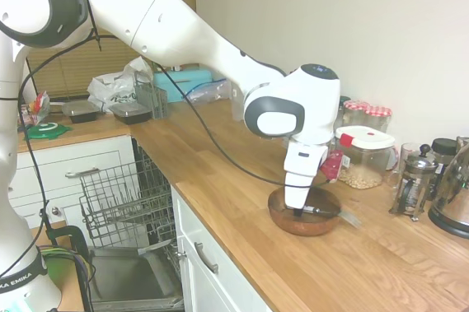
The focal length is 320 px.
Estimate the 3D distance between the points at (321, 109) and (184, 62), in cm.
25.1
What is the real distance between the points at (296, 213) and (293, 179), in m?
0.16
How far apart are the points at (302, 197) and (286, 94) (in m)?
0.20
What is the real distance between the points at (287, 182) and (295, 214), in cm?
16.2
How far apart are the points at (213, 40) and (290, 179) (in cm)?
29.2
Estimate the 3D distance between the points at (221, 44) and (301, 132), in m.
0.22
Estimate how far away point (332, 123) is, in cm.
60.0
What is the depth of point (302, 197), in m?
0.62
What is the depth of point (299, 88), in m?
0.55
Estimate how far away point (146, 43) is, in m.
0.49
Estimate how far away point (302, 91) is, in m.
0.55
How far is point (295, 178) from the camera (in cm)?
61.7
